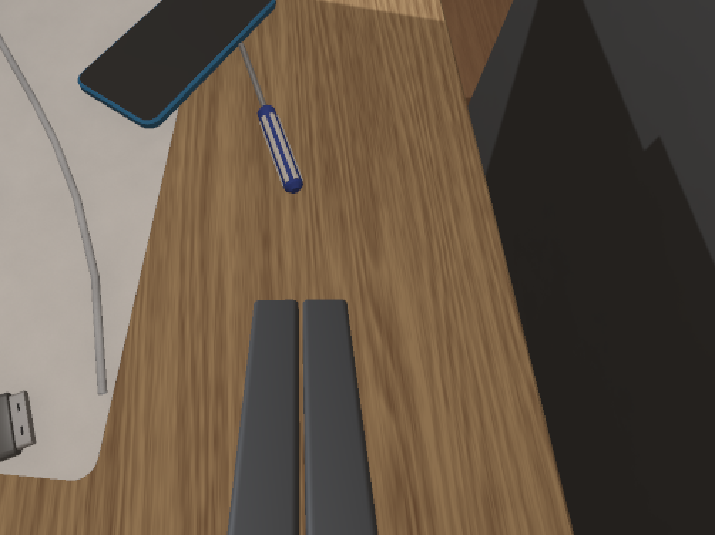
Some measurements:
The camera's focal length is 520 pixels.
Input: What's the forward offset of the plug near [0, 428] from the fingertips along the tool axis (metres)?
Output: ~0.06 m
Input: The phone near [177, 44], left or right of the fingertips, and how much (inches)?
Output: 3 in to the left
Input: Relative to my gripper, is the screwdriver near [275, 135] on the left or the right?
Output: left
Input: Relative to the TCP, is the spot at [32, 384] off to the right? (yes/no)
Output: no
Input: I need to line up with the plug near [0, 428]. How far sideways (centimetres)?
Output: 15 cm to the left
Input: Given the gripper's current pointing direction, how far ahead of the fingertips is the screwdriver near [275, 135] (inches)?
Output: ~8 in
